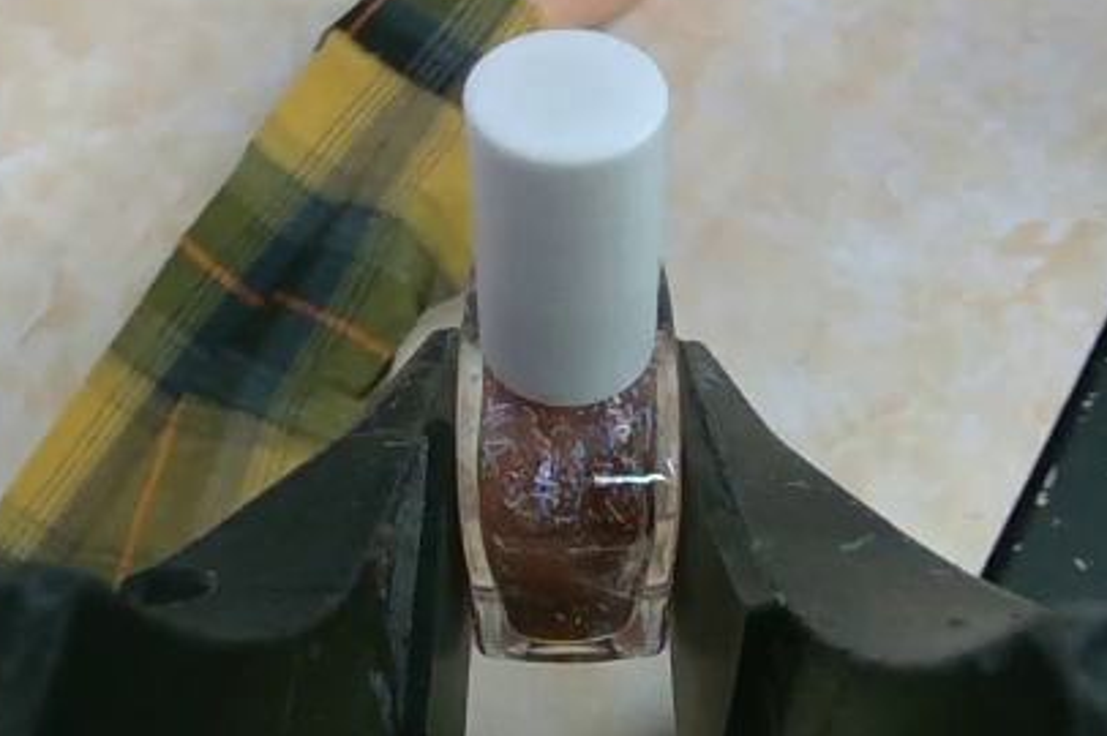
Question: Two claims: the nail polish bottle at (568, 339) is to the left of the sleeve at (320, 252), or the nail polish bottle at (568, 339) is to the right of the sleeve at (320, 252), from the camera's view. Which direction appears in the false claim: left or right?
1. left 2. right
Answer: 1

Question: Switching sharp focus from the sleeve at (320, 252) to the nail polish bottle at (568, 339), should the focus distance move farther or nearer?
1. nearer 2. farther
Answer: 1

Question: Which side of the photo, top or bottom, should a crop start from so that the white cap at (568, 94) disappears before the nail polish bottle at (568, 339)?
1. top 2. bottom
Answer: 1

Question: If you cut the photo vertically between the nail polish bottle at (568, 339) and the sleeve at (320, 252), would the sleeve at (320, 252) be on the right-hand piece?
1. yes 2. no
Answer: 2

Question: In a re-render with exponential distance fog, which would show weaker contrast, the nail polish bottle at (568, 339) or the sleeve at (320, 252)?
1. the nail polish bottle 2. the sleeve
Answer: 2

